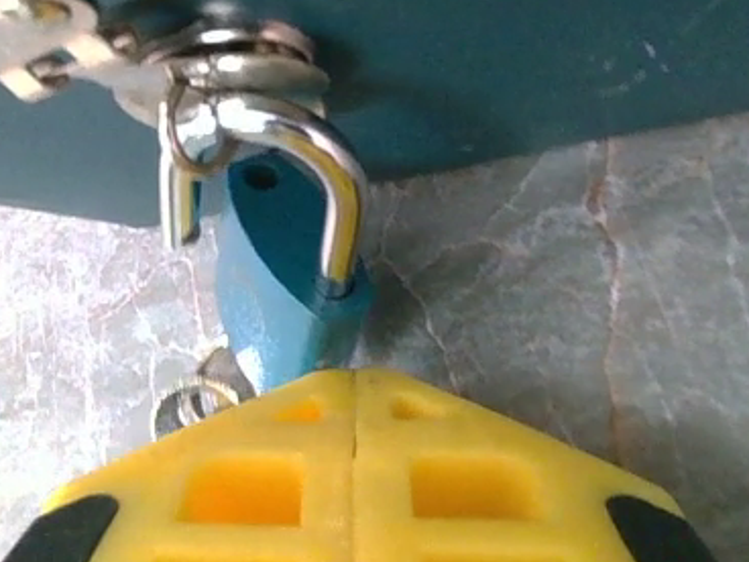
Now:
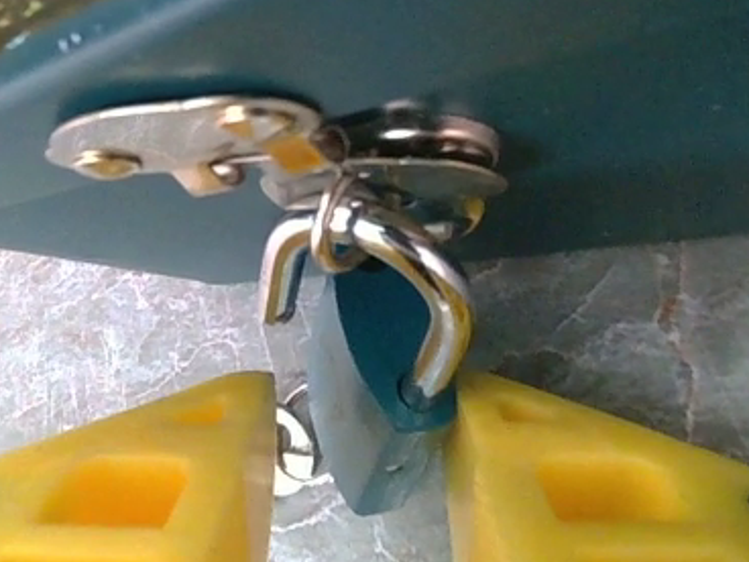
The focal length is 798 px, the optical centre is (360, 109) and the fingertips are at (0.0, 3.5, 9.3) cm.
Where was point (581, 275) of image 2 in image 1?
[514, 166]
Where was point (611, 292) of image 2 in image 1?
[542, 179]
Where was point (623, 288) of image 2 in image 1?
[554, 174]
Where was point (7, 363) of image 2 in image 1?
out of view
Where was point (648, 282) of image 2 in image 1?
[577, 166]
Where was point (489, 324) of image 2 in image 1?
[429, 221]
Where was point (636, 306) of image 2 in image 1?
[565, 191]
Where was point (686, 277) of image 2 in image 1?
[614, 159]
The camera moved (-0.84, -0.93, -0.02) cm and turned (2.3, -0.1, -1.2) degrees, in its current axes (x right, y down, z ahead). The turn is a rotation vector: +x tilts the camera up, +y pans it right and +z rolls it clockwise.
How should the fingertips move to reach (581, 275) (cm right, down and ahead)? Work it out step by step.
Match in image 1: (514, 166)
Lens distortion: small
With the camera's turn undone = (514, 166) rotated by (-2.3, 0.1, 1.2) degrees = (514, 202)
Parallax in y = 202 - 275 = -73 px
Pixels from centre = 202 - 109 = 93 px
Depth = (focal length * move down - pixels from centre * move ahead) / parallax = (798 * (-0.93) - 93 * (-0.02)) / (-73) = (-742.14 - (-1.86)) / (-73) = -740.28 / (-73) = 10.1 cm
Right of the camera = (x - centre x) * depth / focal length = (581 - 360) * 10.1 / 798 = 2.8 cm
Down from the camera = (y - centre y) * depth / focal length = (275 - 109) * 10.1 / 798 = 2.1 cm
Offset = (right, down, depth) - fingertips = (2.8, 2.1, 10.1) - (0.0, 3.5, 9.3) = (2.8, -1.4, 0.8) cm
Is that point where the fingertips would close? maybe
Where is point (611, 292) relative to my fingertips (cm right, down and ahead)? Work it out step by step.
Match in image 1: (542, 179)
Lens distortion: small
With the camera's turn undone = (542, 179) rotated by (-2.3, 0.1, 1.2) degrees = (542, 215)
Parallax in y = 215 - 292 = -77 px
Pixels from centre = 215 - 109 = 106 px
Depth = (focal length * move down - pixels from centre * move ahead) / parallax = (798 * (-0.93) - 106 * (-0.02)) / (-77) = (-742.14 - (-2.12)) / (-77) = -740.02 / (-77) = 9.6 cm
Right of the camera = (x - centre x) * depth / focal length = (611 - 360) * 9.6 / 798 = 3.0 cm
Down from the camera = (y - centre y) * depth / focal length = (292 - 109) * 9.6 / 798 = 2.2 cm
Offset = (right, down, depth) - fingertips = (3.0, 2.2, 9.6) - (0.0, 3.5, 9.3) = (3.0, -1.3, 0.3) cm
Is that point where the fingertips would close? maybe
